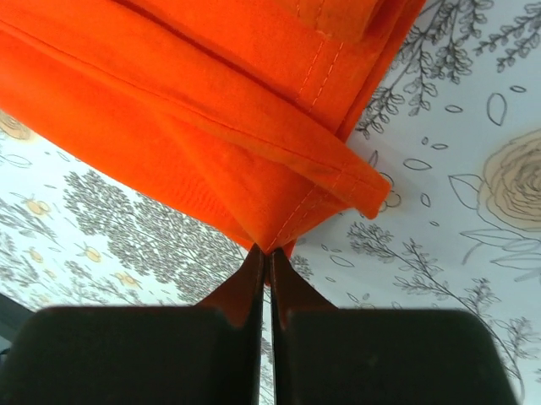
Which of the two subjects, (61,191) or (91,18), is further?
(61,191)

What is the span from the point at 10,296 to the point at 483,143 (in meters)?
0.410

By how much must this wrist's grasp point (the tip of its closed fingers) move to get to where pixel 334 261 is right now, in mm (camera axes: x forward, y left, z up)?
(4, -31, -6)

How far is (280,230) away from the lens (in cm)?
13.4

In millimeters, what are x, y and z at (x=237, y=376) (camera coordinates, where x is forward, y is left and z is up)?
(55, 6, -28)

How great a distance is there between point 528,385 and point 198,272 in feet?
0.577

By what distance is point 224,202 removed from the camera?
0.140m

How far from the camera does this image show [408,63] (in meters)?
0.098

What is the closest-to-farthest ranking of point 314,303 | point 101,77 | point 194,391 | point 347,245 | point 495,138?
point 194,391 → point 314,303 → point 495,138 → point 101,77 → point 347,245

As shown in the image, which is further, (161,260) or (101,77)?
(161,260)

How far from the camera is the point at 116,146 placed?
143 millimetres

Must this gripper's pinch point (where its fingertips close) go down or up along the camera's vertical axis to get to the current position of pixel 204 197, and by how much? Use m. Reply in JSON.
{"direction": "up", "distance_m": 0.023}

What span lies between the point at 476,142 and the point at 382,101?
32mm

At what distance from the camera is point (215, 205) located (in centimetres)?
14.6

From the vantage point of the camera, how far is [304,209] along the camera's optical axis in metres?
0.131

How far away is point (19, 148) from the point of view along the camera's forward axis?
0.606 feet

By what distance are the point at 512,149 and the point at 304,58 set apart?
0.231 ft

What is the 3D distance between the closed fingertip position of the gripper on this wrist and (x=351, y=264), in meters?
0.039

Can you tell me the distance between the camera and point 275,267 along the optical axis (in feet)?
0.357

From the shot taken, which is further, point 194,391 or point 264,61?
point 264,61

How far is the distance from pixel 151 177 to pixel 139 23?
0.201ft

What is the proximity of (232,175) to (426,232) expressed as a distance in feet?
0.258

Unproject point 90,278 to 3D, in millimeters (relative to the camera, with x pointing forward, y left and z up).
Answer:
(246, 134, -54)

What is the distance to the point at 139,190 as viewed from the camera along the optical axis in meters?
0.154

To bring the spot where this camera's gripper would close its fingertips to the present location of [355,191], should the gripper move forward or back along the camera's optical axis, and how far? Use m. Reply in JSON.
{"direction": "back", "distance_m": 0.030}

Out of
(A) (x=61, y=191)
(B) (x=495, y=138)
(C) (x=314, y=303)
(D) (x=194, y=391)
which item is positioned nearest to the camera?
(D) (x=194, y=391)

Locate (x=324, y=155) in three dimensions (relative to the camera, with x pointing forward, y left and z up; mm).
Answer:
(113, -18, 17)
